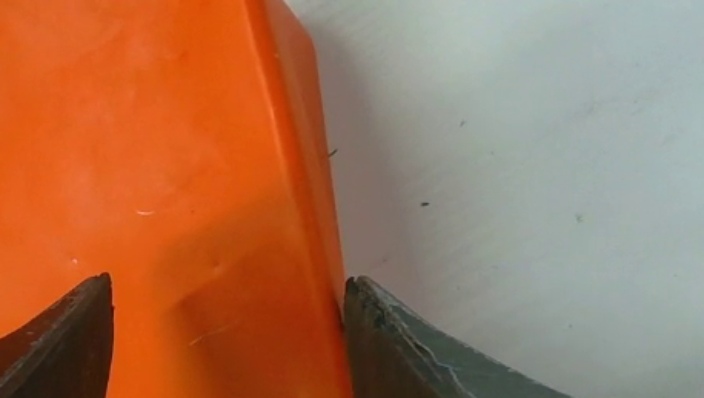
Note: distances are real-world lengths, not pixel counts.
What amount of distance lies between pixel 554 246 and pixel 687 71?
0.062 meters

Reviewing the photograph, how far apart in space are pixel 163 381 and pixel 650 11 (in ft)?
0.573

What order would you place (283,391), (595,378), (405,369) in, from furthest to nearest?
(595,378) > (283,391) > (405,369)

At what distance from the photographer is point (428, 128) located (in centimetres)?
22.0

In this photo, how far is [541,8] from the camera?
0.218 meters

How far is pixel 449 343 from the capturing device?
107 mm

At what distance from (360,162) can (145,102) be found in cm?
8.1

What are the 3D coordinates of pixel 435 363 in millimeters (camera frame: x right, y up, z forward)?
(11, -23, 96)

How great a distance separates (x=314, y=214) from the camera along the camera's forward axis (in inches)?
6.40

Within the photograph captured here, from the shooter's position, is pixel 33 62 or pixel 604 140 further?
pixel 604 140

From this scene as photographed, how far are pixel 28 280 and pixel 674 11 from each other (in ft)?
0.658

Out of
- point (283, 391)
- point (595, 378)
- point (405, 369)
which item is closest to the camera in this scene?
point (405, 369)

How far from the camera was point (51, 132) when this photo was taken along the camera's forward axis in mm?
171

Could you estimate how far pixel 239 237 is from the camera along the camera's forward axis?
163 mm

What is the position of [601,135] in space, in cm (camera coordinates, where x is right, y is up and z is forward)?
(7.2, 1.8, 21.3)

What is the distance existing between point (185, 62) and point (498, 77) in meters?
0.102

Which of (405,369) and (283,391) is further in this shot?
(283,391)

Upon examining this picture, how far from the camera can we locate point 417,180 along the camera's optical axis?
220mm

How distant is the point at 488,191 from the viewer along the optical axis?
216mm

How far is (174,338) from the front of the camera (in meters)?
0.165

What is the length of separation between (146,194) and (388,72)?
9.5 centimetres

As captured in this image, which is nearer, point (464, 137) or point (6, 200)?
point (6, 200)

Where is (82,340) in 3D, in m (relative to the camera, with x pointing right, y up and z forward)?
(-0.047, -0.025, 0.110)
